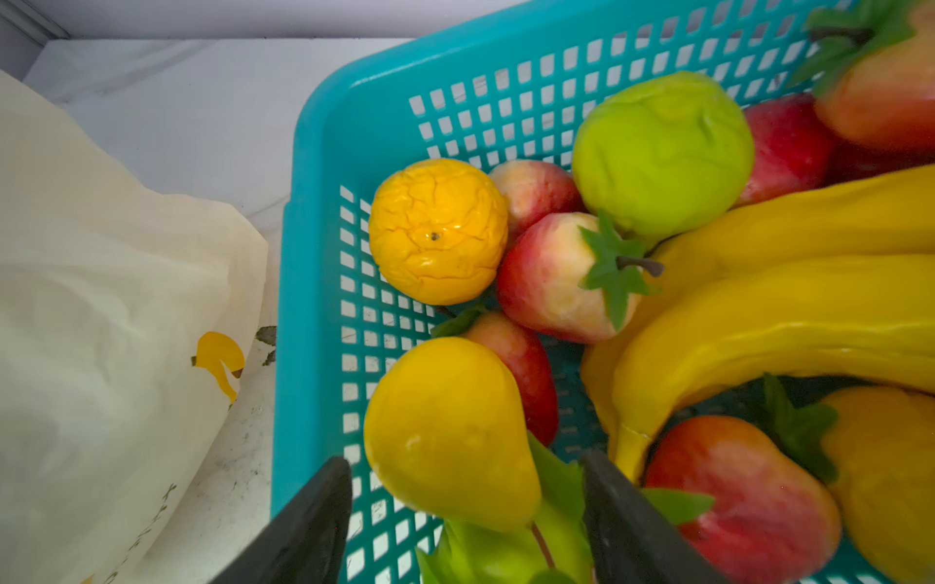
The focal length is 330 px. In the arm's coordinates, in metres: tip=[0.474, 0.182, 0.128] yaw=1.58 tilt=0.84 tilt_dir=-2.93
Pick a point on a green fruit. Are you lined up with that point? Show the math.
Green fruit: at (663, 142)
Where the gripper would land, going straight down: (462, 466)
Offset right in the image ≈ 0.080 m
Offset up in the image ≈ 0.107 m
Image right, in the arm's axes = (cos(yaw), sin(yaw)) = (cos(1.58), sin(1.58)) = (-0.009, 1.000)
Image up, in the arm's axes = (-sin(yaw), cos(yaw)) = (-1.000, -0.009)
Move = offset right · image right + offset up · image up = 0.080 · (-0.009, 1.000) + 0.107 · (-1.000, -0.009) = (-0.108, 0.079) m
Target = tip + move = (0.474, 0.182) + (-0.108, 0.079) = (0.366, 0.261) m
Distance to move = √((-0.108)² + 0.079²) = 0.134 m
Lined up (within 0.02 m)? 0.134 ≥ 0.02, so no
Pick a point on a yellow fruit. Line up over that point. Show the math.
Yellow fruit: at (439, 203)
Where the gripper would land, going straight down: (462, 466)
Offset right in the image ≈ -0.011 m
Offset up in the image ≈ 0.093 m
Image right, in the arm's axes = (cos(yaw), sin(yaw)) = (cos(1.58), sin(1.58)) = (-0.009, 1.000)
Image up, in the arm's axes = (-sin(yaw), cos(yaw)) = (-1.000, -0.009)
Move = offset right · image right + offset up · image up = -0.011 · (-0.009, 1.000) + 0.093 · (-1.000, -0.009) = (-0.093, -0.012) m
Target = tip + move = (0.474, 0.182) + (-0.093, -0.012) = (0.381, 0.170) m
Distance to move = √((-0.093)² + (-0.012)²) = 0.094 m
Lined up before the move (within 0.02 m)? 0.094 ≥ 0.02, so no
